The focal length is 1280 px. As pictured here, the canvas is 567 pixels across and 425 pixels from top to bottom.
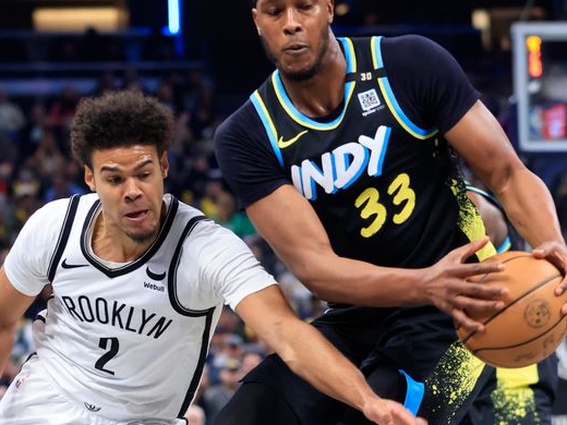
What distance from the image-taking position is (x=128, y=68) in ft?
60.0

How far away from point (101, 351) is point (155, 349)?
0.21 metres

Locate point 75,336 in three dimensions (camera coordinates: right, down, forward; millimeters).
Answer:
(-765, 456, 4676)

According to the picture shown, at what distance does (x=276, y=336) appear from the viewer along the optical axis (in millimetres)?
4128

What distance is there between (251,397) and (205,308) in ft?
1.46

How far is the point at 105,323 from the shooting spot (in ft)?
15.0

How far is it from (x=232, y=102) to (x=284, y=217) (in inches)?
605

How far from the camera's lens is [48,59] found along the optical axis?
1900 centimetres

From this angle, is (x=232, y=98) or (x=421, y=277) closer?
(x=421, y=277)

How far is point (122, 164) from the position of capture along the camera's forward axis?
14.3ft

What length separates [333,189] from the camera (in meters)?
4.34

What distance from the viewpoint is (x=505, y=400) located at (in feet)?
19.0

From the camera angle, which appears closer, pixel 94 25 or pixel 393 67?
pixel 393 67

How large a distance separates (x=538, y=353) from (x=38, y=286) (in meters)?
1.86

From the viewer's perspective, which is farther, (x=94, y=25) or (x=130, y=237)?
(x=94, y=25)

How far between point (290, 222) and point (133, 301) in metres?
0.66

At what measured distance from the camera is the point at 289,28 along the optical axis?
4246 millimetres

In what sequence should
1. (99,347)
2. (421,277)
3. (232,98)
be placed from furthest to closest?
(232,98), (99,347), (421,277)

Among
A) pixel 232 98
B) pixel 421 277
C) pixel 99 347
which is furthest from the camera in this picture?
pixel 232 98

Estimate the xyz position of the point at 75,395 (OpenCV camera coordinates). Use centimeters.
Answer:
(-76, 67, 465)

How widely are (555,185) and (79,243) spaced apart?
1251 centimetres

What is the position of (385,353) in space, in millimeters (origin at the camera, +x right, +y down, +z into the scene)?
(350, 485, 4398)

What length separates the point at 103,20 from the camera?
20.5 metres
